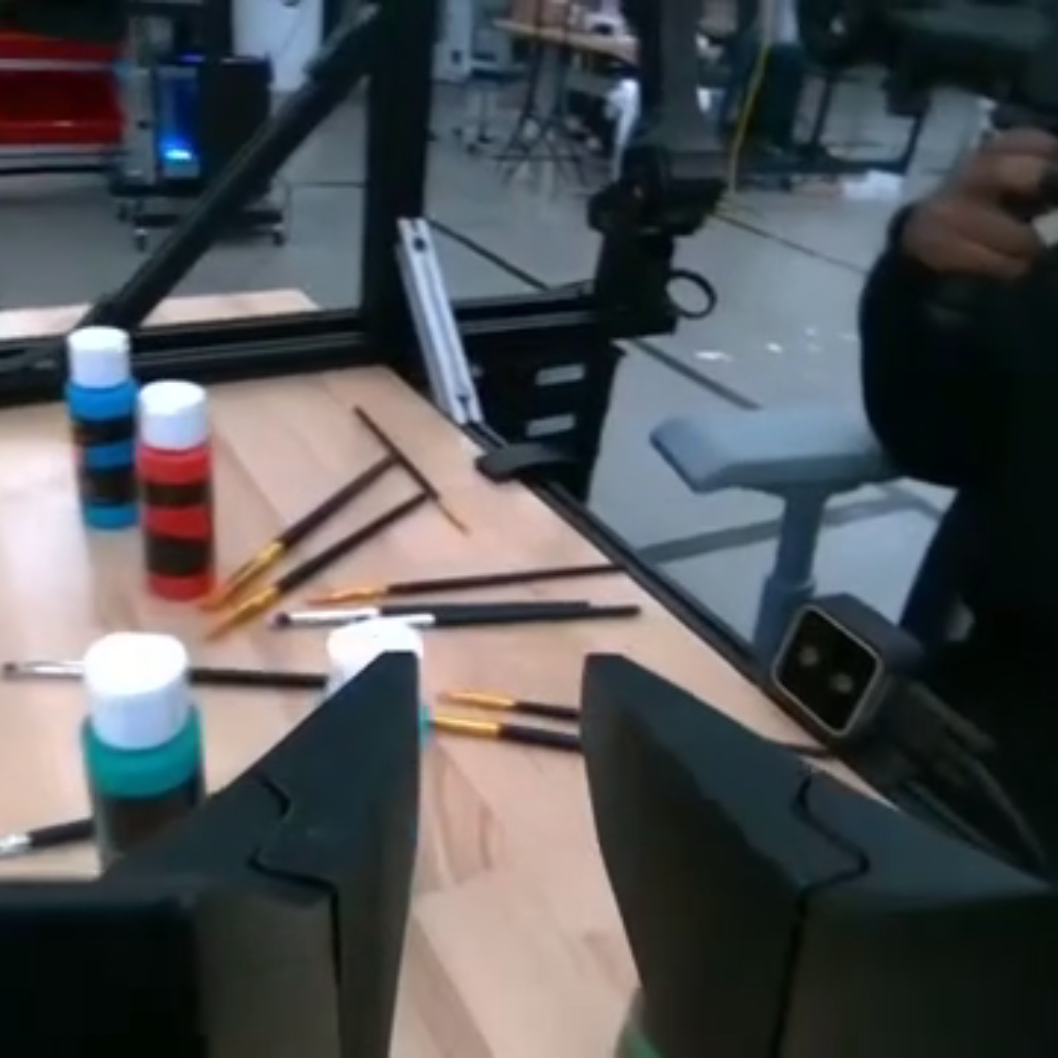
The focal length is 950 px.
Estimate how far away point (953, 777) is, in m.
0.358
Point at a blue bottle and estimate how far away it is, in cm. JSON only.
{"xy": [101, 386], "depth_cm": 45.6}
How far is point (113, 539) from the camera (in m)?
0.485
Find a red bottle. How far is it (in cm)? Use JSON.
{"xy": [171, 401], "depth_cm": 40.5}
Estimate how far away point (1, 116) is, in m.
3.874
